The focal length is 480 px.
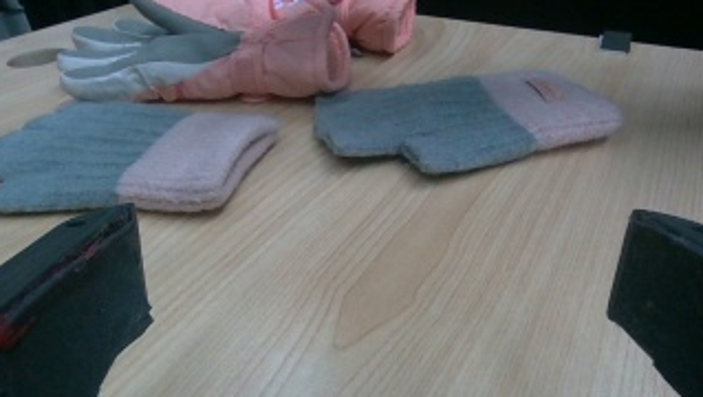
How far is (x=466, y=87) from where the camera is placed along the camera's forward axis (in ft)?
0.97

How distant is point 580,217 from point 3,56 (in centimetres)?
48.0

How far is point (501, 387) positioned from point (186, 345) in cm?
10.2

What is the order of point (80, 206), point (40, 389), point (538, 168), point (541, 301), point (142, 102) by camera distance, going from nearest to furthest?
point (40, 389) → point (541, 301) → point (80, 206) → point (538, 168) → point (142, 102)

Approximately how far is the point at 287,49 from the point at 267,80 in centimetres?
2.3

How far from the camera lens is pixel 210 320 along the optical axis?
167 mm

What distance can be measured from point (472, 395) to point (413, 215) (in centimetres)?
8.9

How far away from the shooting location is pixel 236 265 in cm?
19.0

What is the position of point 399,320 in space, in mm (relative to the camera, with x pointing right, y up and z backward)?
(17, -43, -166)

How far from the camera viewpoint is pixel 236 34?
12.25 inches

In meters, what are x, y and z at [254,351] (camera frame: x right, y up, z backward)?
(-0.032, -0.051, -0.156)

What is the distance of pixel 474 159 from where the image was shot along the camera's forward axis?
0.24 meters

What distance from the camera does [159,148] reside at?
24.0cm

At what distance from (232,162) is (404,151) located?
86 millimetres

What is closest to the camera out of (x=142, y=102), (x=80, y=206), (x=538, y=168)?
(x=80, y=206)

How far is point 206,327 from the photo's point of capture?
0.16m

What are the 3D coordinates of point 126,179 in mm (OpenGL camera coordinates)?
(-105, 9, -220)

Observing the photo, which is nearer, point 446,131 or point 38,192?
point 38,192

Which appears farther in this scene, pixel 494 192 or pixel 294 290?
pixel 494 192

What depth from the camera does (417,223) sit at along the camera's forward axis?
0.689 ft

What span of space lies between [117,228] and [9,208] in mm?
178

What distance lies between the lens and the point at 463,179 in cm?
23.7

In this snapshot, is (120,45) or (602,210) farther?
(120,45)
